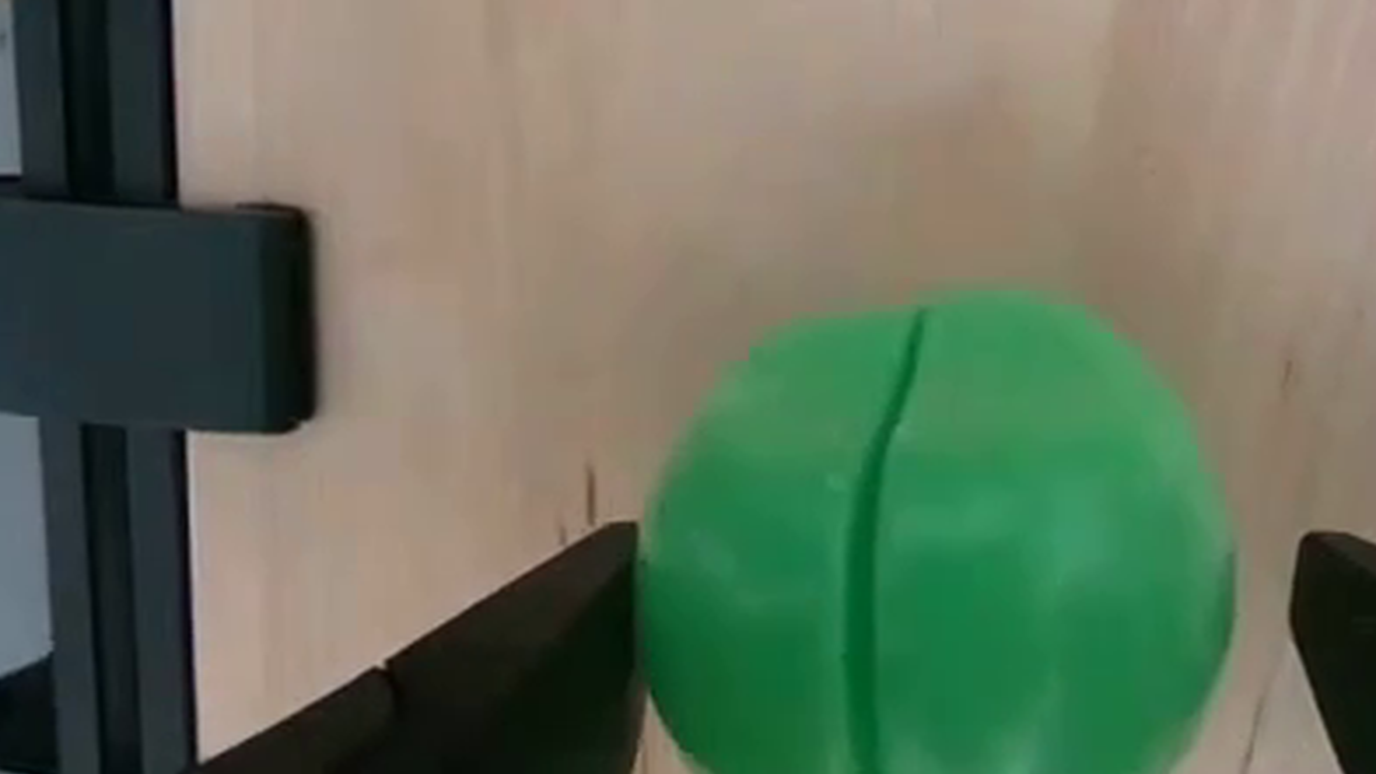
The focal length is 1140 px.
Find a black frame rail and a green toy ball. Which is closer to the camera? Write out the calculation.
Black frame rail: at (92, 271), depth ≈ 12.4 cm
Green toy ball: at (933, 632), depth ≈ 8.0 cm
Compare the depths: 8.0 < 12.4
Answer: green toy ball
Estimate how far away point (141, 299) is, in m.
0.124
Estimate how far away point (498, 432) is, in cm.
12.9
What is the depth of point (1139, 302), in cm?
11.4
